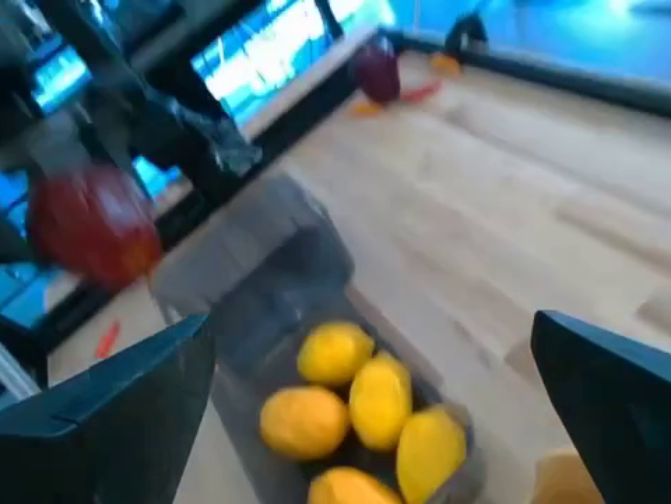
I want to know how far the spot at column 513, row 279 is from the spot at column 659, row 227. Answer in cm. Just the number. 12.1
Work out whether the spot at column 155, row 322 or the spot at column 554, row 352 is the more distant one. spot at column 155, row 322
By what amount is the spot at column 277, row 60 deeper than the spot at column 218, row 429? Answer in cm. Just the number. 249.2
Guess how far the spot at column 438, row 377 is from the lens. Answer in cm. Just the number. 37.8
